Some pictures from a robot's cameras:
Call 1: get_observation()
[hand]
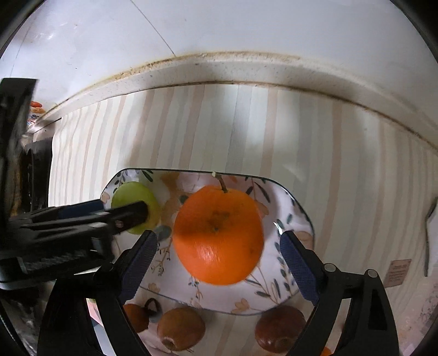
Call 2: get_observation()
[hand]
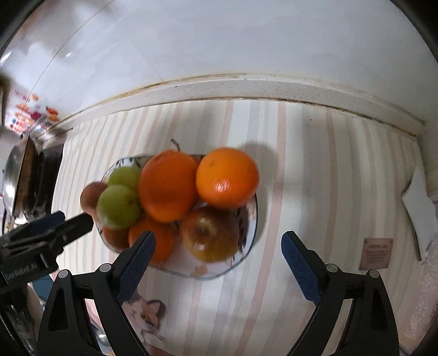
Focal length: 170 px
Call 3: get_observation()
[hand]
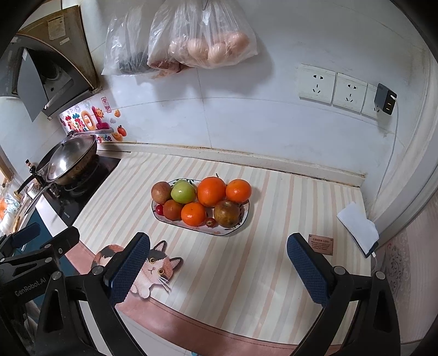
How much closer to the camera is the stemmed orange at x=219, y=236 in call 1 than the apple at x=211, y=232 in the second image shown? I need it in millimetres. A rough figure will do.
49 mm

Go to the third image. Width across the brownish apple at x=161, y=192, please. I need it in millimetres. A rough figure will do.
About 61 mm

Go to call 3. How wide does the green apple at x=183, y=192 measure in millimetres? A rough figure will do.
About 63 mm

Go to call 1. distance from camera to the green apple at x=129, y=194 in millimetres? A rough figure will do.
About 158 mm

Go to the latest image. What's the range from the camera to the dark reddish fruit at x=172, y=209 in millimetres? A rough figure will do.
About 409 mm

